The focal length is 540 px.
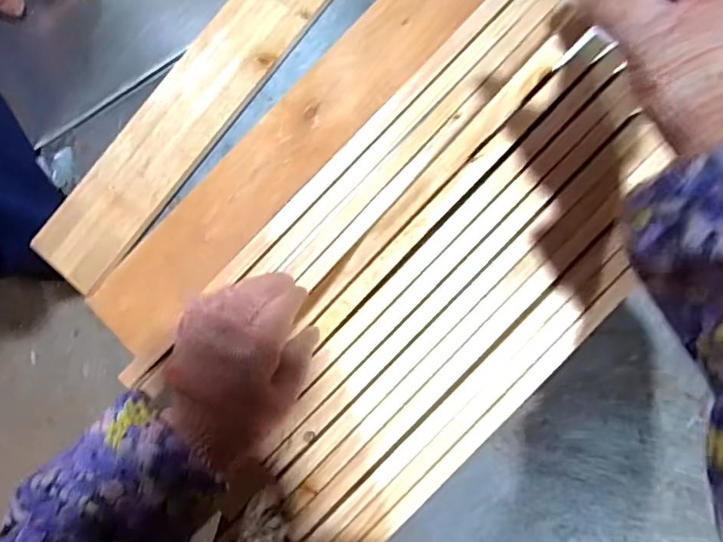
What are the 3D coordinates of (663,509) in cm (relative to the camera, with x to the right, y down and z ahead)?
(26.5, 21.2, 53.8)

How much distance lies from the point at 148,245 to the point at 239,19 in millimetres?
236

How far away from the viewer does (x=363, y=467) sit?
0.448m

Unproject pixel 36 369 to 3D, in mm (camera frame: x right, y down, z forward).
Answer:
(-757, 230, 1167)

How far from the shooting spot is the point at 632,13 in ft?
1.017

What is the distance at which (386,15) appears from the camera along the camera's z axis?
1.685 ft

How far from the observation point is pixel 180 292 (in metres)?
0.496

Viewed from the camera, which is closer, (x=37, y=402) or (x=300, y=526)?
(x=300, y=526)

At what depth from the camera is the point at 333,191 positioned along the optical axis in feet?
1.475

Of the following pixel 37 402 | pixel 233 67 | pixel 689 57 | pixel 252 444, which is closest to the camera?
pixel 689 57

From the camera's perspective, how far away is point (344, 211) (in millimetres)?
449

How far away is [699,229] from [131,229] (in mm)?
430

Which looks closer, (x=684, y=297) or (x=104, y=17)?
(x=684, y=297)

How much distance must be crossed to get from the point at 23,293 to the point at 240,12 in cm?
91.6

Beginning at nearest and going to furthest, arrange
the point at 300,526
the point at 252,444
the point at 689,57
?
the point at 689,57
the point at 252,444
the point at 300,526

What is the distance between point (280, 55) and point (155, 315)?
0.275 metres

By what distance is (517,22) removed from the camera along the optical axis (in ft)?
1.489

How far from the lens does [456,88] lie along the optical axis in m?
0.454

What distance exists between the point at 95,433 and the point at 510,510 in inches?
15.04

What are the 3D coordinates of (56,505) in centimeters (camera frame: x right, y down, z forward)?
(-19.1, 14.7, 32.0)

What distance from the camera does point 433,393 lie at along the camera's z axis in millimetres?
455

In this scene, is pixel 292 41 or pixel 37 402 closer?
pixel 292 41

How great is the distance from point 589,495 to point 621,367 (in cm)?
12.1
